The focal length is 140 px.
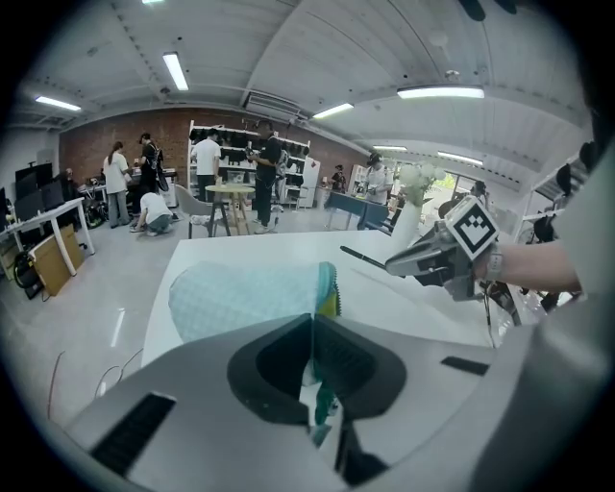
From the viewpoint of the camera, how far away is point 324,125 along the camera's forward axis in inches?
150.84

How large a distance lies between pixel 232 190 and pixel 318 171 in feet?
11.48

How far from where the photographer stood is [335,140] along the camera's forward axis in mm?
4255

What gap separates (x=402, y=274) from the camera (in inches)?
9.09

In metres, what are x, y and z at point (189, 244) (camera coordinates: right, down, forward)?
(-0.296, -0.002, 0.296)

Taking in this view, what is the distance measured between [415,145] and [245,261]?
5.63 m

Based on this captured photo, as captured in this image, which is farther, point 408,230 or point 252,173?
point 252,173

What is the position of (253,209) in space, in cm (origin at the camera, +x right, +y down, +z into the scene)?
(-139.2, -86.1, 333.5)

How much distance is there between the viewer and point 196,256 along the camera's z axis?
26.6 cm

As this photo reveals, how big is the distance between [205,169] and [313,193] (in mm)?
3088

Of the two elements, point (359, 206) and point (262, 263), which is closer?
point (262, 263)

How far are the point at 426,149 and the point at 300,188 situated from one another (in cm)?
425.6

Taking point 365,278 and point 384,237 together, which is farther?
point 384,237

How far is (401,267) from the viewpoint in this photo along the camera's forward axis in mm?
230

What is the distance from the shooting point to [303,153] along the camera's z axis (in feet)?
12.17

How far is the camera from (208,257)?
0.899ft

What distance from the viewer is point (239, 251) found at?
319mm
